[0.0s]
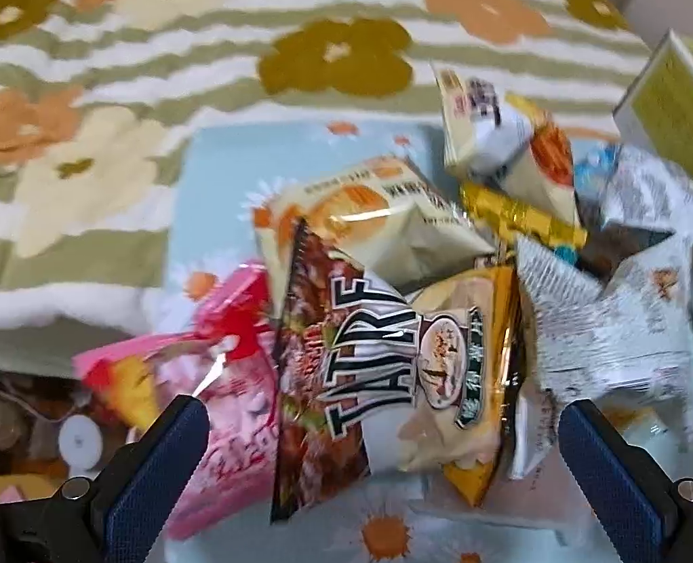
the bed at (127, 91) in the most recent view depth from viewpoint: 58.4cm
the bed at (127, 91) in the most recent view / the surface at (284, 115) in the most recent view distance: 30.2cm
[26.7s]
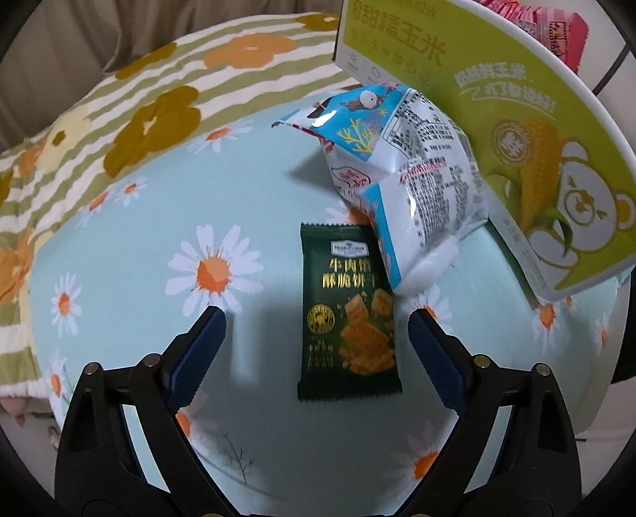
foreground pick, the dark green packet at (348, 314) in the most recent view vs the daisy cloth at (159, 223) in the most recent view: the dark green packet
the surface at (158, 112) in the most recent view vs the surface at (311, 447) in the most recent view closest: the surface at (311, 447) in the most recent view
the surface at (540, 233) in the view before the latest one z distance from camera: 23.9cm
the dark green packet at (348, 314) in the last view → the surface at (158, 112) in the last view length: 62.3cm
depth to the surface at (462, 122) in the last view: 12.8cm
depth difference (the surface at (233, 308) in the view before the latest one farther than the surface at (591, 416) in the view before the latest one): 9.9cm
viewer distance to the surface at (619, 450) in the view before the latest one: 7.4cm
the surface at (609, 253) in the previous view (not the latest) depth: 28.5cm
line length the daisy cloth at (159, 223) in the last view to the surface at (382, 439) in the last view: 19.4cm
